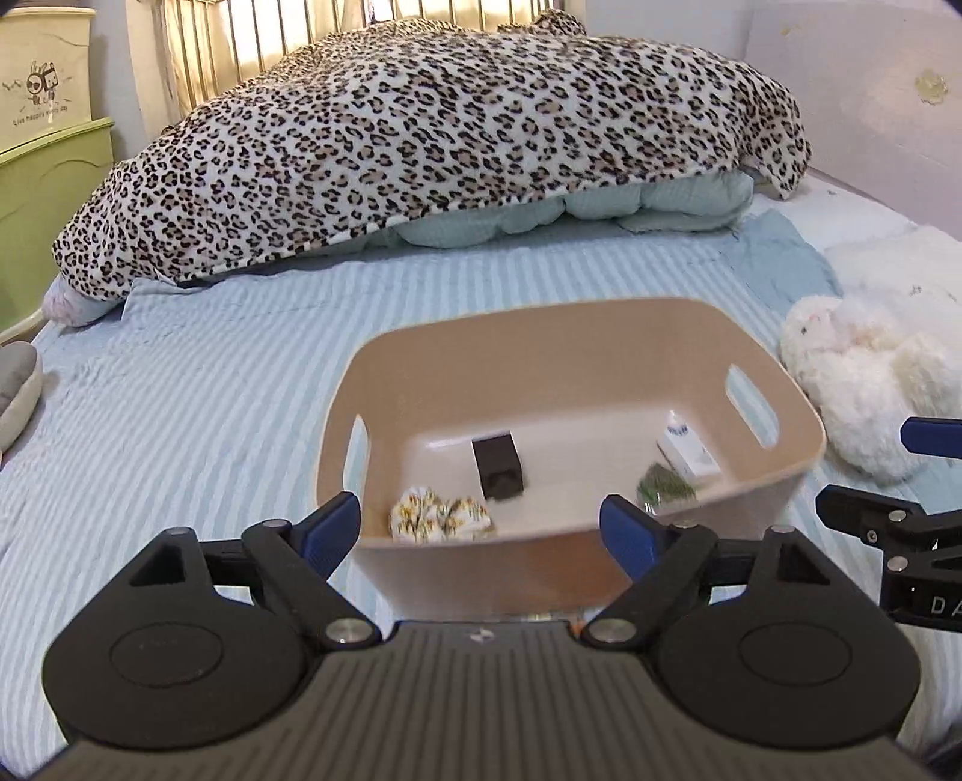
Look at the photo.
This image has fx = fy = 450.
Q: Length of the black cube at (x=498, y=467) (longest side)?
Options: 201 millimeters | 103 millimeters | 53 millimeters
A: 53 millimeters
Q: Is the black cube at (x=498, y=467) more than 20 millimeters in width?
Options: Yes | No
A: Yes
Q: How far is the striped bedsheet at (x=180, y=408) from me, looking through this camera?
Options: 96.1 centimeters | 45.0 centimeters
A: 45.0 centimeters
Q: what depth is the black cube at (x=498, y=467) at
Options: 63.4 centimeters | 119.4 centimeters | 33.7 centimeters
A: 33.7 centimeters
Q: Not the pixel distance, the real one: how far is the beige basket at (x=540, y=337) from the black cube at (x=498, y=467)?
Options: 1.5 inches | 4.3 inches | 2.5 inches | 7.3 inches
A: 4.3 inches
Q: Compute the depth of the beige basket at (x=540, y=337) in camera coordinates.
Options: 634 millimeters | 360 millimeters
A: 360 millimeters
